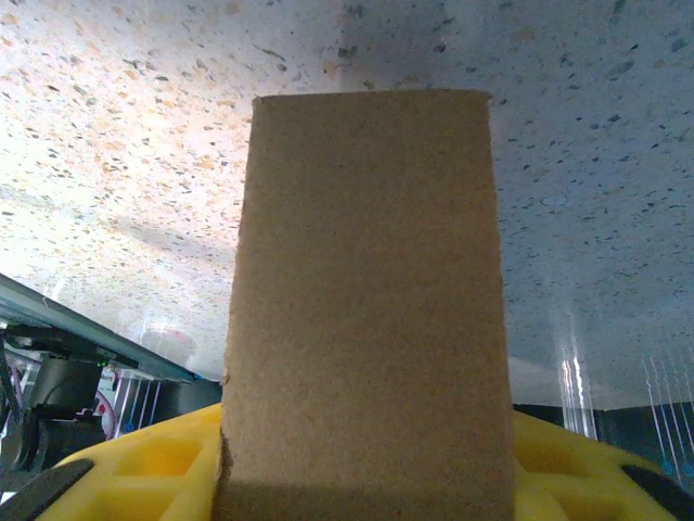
What's the depth to the spot at pixel (459, 157)?

about 6.6cm

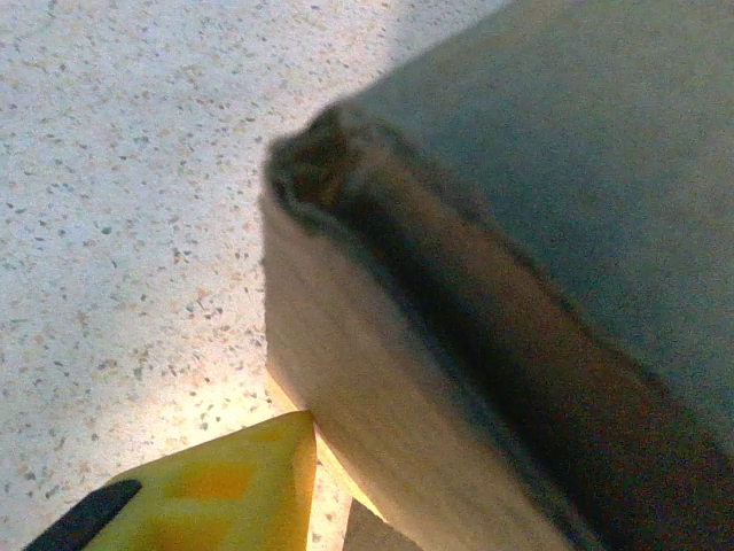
What's the depth to the spot at pixel (262, 70)?

about 21.3cm

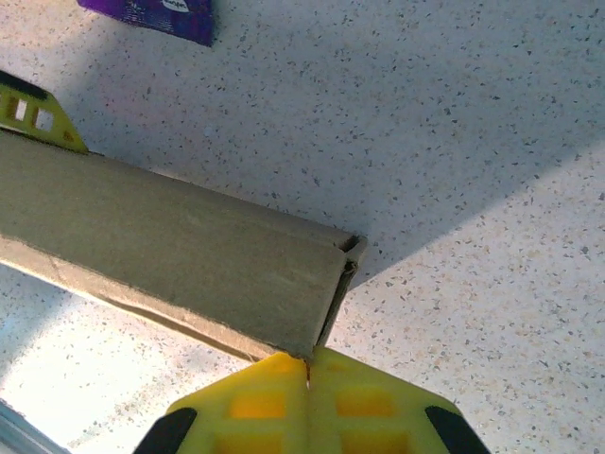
What's the depth to the spot at pixel (213, 160)?

about 27.3cm

